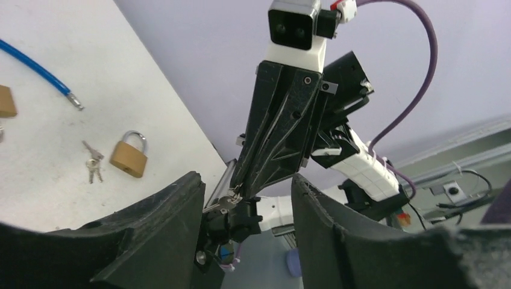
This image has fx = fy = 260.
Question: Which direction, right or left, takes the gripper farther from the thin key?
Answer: right

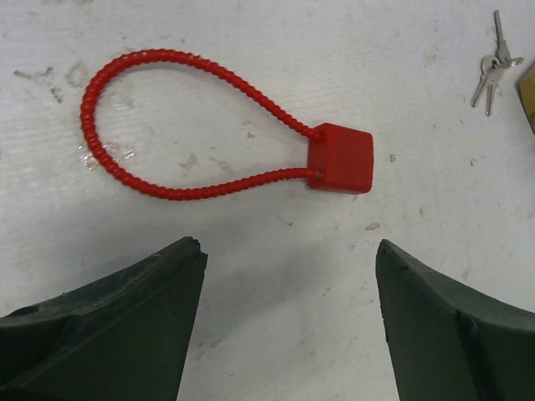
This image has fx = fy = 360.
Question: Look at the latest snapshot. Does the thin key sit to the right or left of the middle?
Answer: right

